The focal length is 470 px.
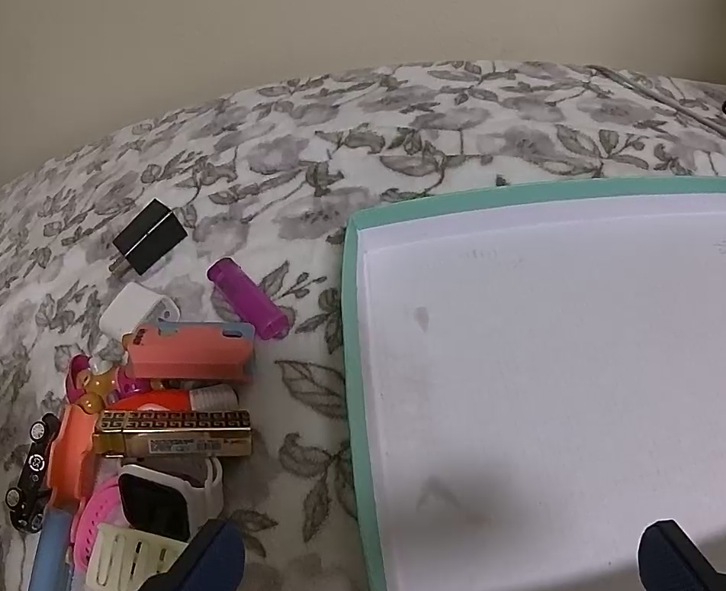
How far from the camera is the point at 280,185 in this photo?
37.0 cm

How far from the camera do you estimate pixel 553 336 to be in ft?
0.729

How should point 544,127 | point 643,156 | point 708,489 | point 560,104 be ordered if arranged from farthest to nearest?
point 560,104 → point 544,127 → point 643,156 → point 708,489

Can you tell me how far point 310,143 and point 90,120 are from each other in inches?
18.83

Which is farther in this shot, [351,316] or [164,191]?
[164,191]

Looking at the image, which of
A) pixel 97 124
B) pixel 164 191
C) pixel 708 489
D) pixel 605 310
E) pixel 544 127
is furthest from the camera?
pixel 97 124

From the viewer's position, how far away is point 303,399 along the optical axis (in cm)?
23.4

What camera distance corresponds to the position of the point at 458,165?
33.3 cm

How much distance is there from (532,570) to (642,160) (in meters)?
0.309

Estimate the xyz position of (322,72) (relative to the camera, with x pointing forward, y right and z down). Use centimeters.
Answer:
(54.3, -5.8, -28.2)

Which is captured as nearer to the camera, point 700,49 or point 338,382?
point 338,382

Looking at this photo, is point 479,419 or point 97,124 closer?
point 479,419

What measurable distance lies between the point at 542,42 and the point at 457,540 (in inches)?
21.02

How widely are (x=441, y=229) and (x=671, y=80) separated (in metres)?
0.394

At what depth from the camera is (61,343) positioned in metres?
0.320

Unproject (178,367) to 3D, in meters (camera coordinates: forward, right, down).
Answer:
(0.228, -0.096, 0.033)

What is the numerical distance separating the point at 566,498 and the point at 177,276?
0.292 m

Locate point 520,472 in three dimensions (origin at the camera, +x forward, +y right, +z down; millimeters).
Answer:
(181, 66, 74)

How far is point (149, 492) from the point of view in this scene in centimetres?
17.6

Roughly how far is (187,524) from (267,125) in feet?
1.307

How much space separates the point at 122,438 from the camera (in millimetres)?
192

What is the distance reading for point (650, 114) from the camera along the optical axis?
0.364m

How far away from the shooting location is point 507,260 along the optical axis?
0.263 metres
